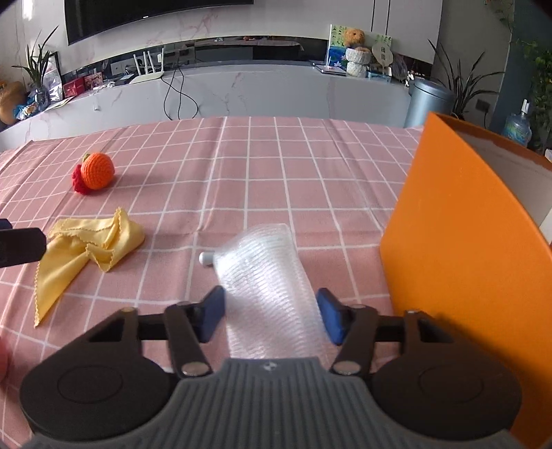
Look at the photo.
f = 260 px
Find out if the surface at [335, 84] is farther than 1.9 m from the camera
no
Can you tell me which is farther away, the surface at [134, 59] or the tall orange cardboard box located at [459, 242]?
the surface at [134, 59]
